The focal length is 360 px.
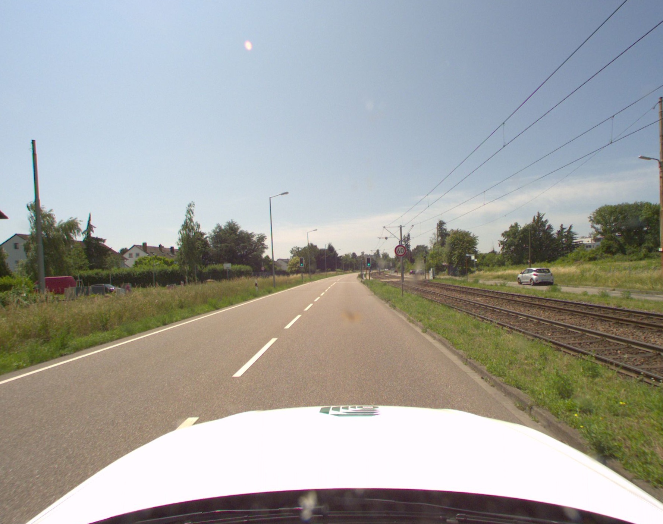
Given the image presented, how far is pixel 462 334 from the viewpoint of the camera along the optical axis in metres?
7.48

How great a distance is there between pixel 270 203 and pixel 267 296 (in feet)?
42.4

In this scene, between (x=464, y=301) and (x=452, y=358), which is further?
(x=464, y=301)

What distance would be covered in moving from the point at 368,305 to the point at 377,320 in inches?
186

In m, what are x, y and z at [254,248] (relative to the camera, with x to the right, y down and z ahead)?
(-16.39, -2.76, 78.78)

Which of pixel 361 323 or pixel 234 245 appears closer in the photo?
pixel 361 323

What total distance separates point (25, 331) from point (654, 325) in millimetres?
15606

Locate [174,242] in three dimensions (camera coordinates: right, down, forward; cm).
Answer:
(-2098, -249, 4934)

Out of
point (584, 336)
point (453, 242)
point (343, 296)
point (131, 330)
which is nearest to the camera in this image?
point (584, 336)

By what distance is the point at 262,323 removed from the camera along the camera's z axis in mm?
10424

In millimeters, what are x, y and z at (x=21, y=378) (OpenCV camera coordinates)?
(-4719, 1758, 5665)

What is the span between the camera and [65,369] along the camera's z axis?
19.5 ft

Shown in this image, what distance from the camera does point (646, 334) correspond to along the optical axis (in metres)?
8.16

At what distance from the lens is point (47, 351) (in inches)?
285

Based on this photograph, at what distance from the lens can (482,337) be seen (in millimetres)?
7065

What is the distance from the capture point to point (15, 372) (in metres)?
6.00

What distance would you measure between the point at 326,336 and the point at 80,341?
555cm

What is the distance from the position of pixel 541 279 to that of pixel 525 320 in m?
20.8

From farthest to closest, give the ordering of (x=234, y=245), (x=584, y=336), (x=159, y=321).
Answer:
(x=234, y=245)
(x=159, y=321)
(x=584, y=336)

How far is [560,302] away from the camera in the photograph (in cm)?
1586

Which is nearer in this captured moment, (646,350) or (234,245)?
(646,350)

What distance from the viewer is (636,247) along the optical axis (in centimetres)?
7544

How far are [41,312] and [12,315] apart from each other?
0.68m
